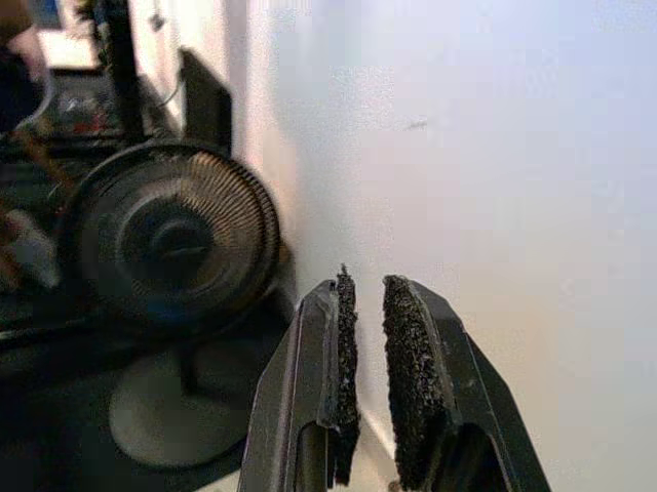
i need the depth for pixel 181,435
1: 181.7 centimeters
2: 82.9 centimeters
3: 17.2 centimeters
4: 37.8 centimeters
2
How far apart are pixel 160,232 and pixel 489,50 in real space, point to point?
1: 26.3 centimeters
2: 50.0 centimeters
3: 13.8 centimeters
2
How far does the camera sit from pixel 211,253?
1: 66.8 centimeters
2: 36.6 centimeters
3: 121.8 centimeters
1
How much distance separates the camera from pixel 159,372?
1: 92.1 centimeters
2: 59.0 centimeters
1
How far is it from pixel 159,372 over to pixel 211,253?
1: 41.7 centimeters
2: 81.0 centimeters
1
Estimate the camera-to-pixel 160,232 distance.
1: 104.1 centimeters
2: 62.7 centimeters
2
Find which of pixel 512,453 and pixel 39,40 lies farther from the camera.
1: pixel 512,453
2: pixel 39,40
2
